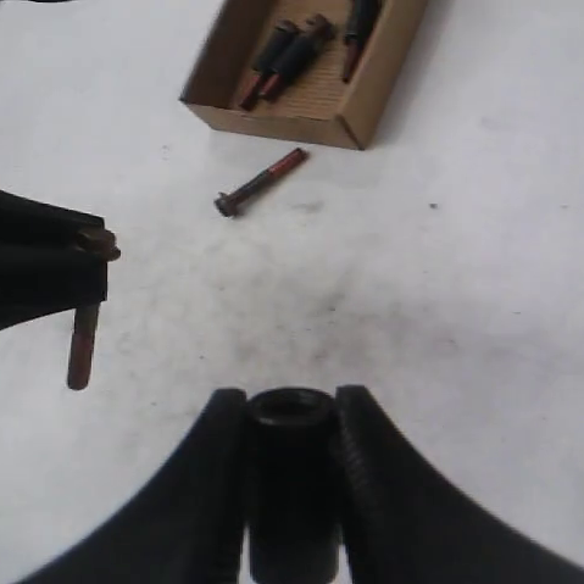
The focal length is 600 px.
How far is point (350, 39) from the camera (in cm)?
41.4
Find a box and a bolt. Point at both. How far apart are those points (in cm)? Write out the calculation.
Box: at (339, 113), depth ≈ 36.2 cm
Bolt: at (228, 202), depth ≈ 41.9 cm
Gap in the image plane ≈ 8.7 cm
Depth gap = 41.9 − 36.2 = 5.7 cm
Total distance = √(gap in the image plane² + depth gap²) = √(8.7² + 5.7²) = 10.4 cm
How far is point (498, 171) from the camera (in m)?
0.337
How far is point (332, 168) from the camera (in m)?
0.397
